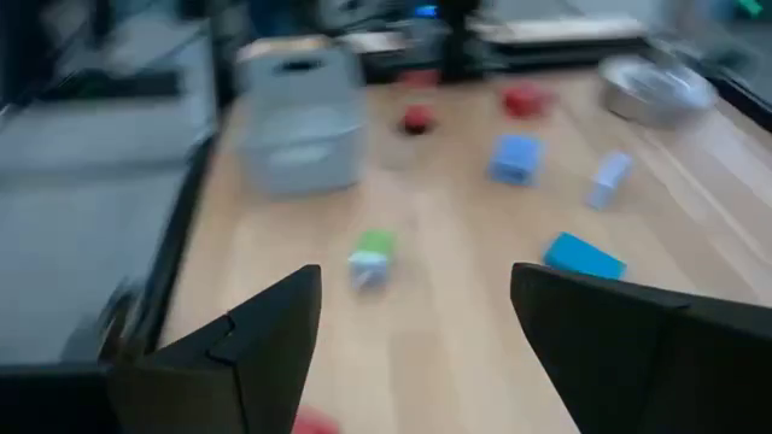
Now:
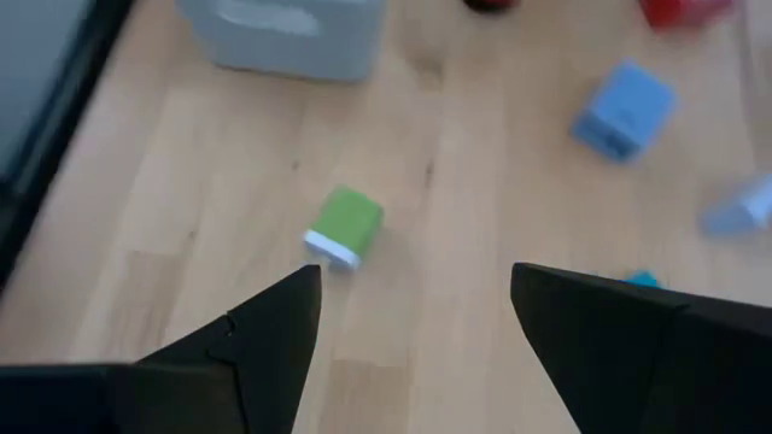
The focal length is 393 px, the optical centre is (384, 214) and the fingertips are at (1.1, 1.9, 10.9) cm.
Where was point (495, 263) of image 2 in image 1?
[473, 256]
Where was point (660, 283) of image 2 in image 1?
[576, 238]
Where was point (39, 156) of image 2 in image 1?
[167, 268]
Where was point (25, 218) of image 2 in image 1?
[162, 308]
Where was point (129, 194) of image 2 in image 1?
[230, 275]
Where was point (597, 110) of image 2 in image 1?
[501, 160]
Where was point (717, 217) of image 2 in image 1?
[591, 194]
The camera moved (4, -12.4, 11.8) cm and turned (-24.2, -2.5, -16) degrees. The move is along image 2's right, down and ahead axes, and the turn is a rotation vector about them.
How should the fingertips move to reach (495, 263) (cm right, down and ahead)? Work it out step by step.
Match in image 1: (473, 256)
Lens distortion: small
With the camera's turn undone = (473, 256) rotated by (24.2, 2.5, 16) degrees = (503, 115)
Disparity in y = 115 − 263 = -148 px
Pixels from centre = 115 − 214 = -99 px
Depth = (focal length × move down − pixels from centre × move ahead) / disparity = (393 × (-12.4) − (-99) × 11.8) / (-148) = (-4873.2 − (-1168.2)) / (-148) = -3705 / (-148) = 25.0 cm
Right of the camera = (x − centre x) × depth / focal length = (495 − 384) × 25.0 / 393 = 7.1 cm
Down from the camera = (y − centre y) × depth / focal length = (263 − 214) × 25.0 / 393 = 3.1 cm
From the fingertips = (right, down, depth) − fingertips = (7.1, 3.1, 25.0) − (1.1, 1.9, 10.9) = (6.0, 1.2, 14.1) cm
Between the fingers? no
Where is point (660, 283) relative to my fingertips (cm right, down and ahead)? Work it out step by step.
Match in image 1: (576, 238)
Lens distortion: small
With the camera's turn undone = (576, 238) rotated by (24.2, 2.5, 16) degrees = (614, 127)
Disparity in y = 127 − 283 = -156 px
Pixels from centre = 127 − 214 = -87 px
Depth = (focal length × move down − pixels from centre × move ahead) / disparity = (393 × (-12.4) − (-87) × 11.8) / (-156) = (-4873.2 − (-1026.6)) / (-156) = -3846.6 / (-156) = 24.7 cm
Right of the camera ≈ 17.6 cm
Down from the camera ≈ 4.4 cm
From the fingertips = (right, down, depth) − fingertips = (17.6, 4.4, 24.7) − (1.1, 1.9, 10.9) = (16.5, 2.5, 13.8) cm
Between the fingers? no
